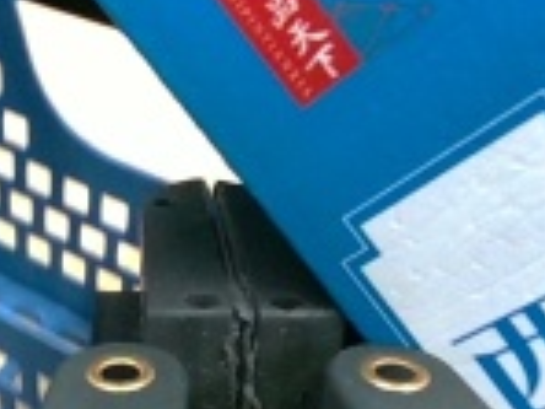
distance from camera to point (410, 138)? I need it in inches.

3.9 in

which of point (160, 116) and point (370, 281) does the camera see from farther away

point (160, 116)

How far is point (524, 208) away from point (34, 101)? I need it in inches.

8.6 in

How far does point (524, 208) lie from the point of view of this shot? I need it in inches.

3.9 in

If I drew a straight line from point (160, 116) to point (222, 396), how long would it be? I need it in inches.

15.8 in

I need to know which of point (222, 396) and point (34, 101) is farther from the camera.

point (34, 101)

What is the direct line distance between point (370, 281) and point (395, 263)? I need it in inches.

0.6 in

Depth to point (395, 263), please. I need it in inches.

4.2 in

